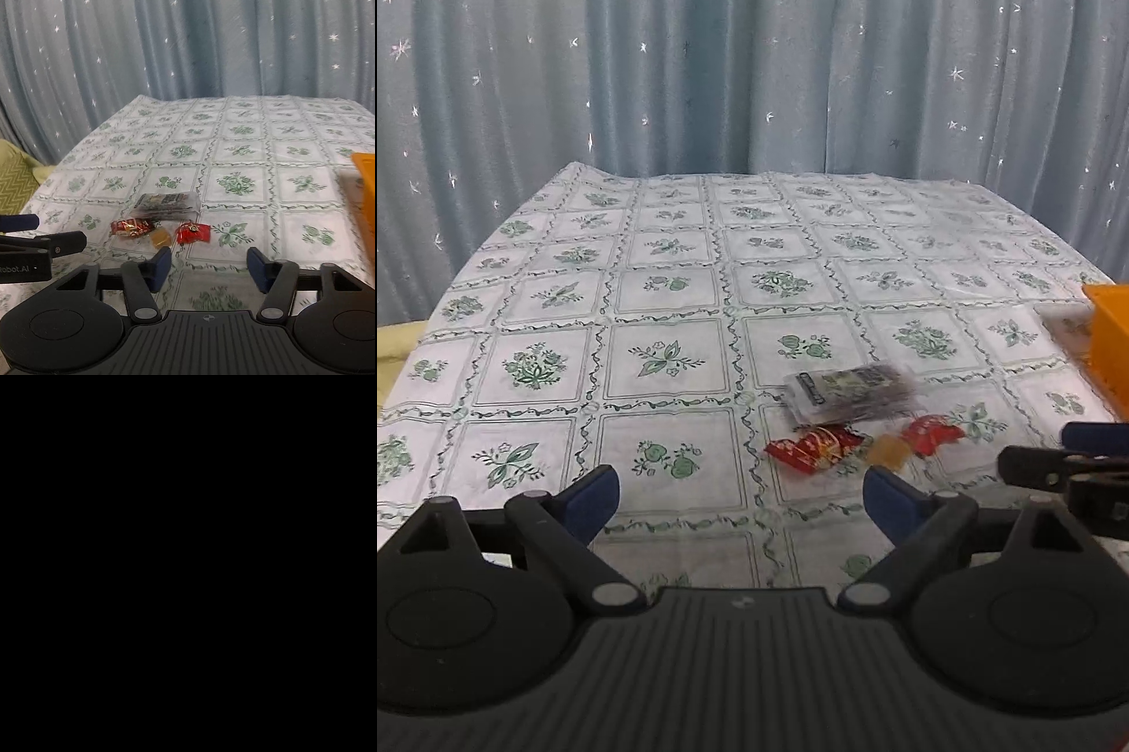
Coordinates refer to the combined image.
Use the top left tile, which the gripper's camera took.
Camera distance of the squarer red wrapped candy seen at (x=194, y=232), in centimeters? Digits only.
23.1
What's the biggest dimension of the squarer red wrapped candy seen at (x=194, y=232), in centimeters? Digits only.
3.8
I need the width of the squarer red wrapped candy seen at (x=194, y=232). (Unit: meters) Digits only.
0.022
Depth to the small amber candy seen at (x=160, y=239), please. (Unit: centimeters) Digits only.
23.6
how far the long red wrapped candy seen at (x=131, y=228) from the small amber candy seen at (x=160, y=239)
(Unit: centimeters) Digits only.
4.0
